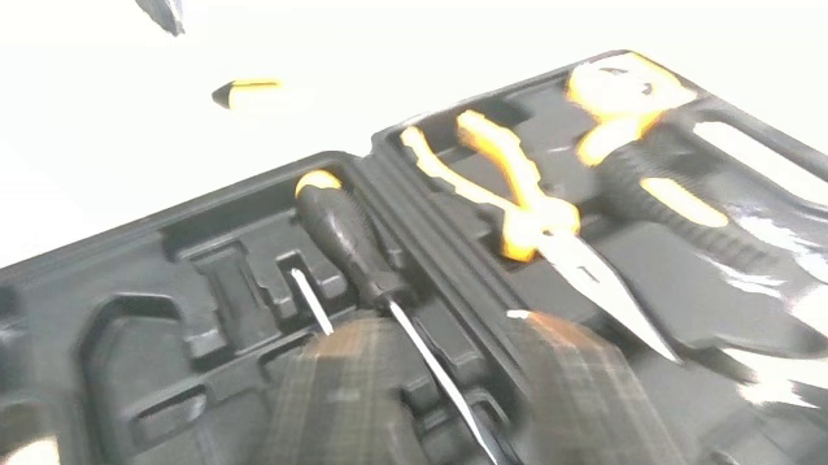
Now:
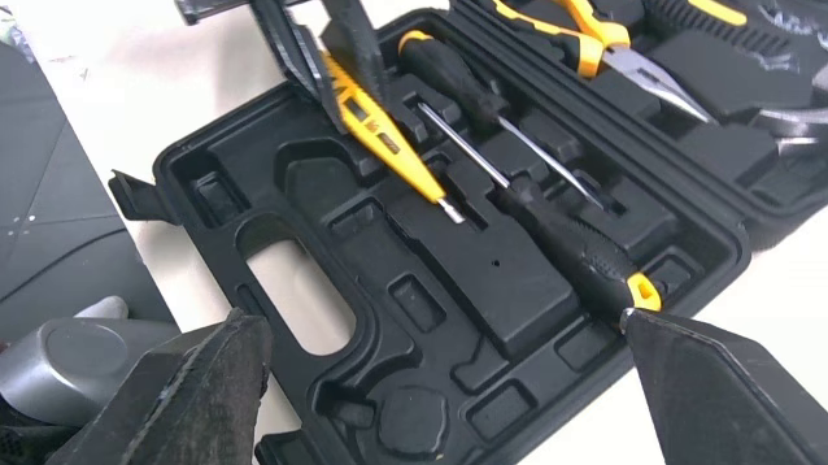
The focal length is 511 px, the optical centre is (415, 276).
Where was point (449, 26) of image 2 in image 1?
[359, 175]
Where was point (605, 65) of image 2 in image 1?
[537, 253]
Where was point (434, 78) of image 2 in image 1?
[322, 237]
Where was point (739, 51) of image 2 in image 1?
[704, 258]
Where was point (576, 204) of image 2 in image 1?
[461, 451]
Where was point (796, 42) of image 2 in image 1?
[775, 257]
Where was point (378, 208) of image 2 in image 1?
[207, 404]
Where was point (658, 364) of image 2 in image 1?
on the gripper
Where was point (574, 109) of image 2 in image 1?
[483, 309]
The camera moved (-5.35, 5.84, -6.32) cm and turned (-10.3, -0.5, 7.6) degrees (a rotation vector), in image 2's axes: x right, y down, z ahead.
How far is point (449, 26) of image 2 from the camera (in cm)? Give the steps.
Same point in image 1: (359, 175)
Lens distortion: small
Without the rotation = (359, 175) rotated by (10.3, 0.5, -7.6) degrees = (341, 84)
Disparity in x = 341 - 449 = -108 px
Pixels from centre = 341 - 415 = -74 px
Depth = (focal length * move right - pixels from centre * move ahead) / disparity = (511 * (-5.35) - (-74) * (-6.32)) / (-108) = (-2733.85 - 467.68) / (-108) = -3201.53 / (-108) = 29.6 cm
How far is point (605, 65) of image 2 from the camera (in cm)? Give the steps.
Same point in image 1: (537, 253)
Lens distortion: small
Without the rotation = (537, 253) rotated by (10.3, 0.5, -7.6) degrees = (535, 142)
Disparity in y = 142 - 65 = 77 px
Pixels from centre = 142 - 276 = -134 px
Depth = (focal length * move down - pixels from centre * move ahead) / disparity = (511 * 5.84 - (-134) * (-6.32)) / 77 = (2984.24 - 846.88) / 77 = 2137.36 / 77 = 27.8 cm
